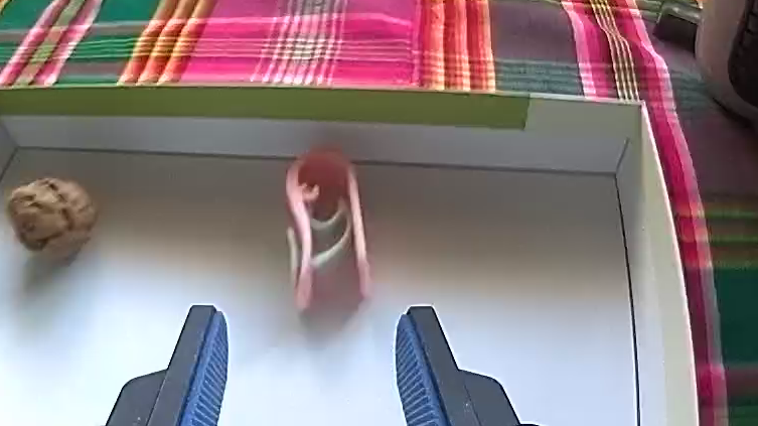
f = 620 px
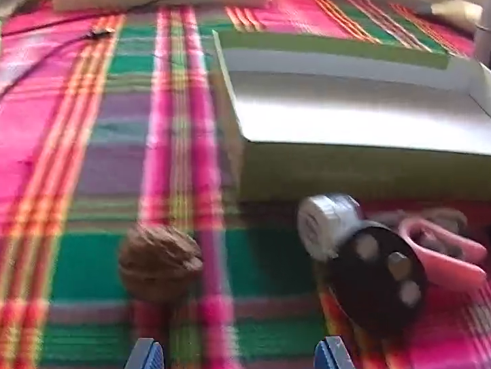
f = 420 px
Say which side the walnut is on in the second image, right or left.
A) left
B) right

A)

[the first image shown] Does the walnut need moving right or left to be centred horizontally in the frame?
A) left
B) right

B)

